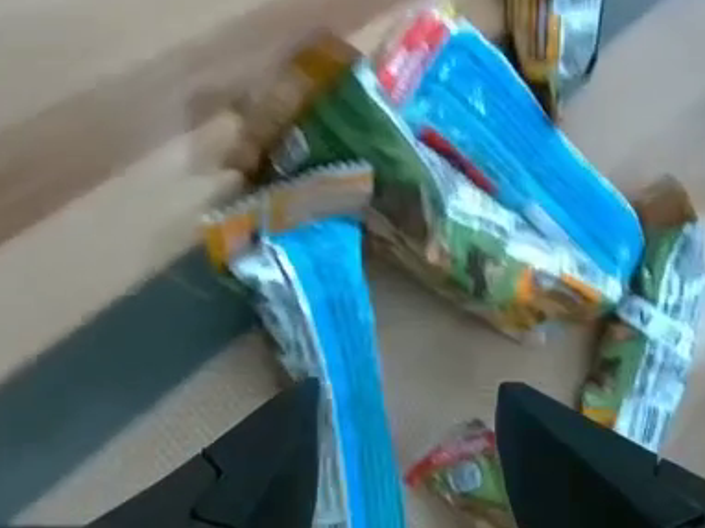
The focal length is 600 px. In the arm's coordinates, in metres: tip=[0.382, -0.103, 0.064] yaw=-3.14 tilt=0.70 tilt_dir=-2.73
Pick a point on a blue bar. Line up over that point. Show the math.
Blue bar: at (346, 357)
Spot straight below the gripper: (332, 385)
Offset right in the picture ≈ 0.004 m
Offset up in the picture ≈ 0.006 m
Picture right, in the arm's axes = (cos(yaw), sin(yaw)) = (cos(-3.14), sin(-3.14)) = (-1.000, -0.002)
Picture up, in the arm's axes = (-sin(yaw), cos(yaw)) = (0.002, -1.000)
Move = offset right · picture right + offset up · picture up = 0.004 · (-1.000, -0.002) + 0.006 · (0.002, -1.000) = (-0.004, -0.006) m
New position = tip + move = (0.382, -0.103) + (-0.004, -0.006) = (0.378, -0.109) m
Distance to move = √((-0.004)² + (-0.006)²) = 0.007 m
Lined up to begin with (within 0.02 m)? 0.007 < 0.02, so yes
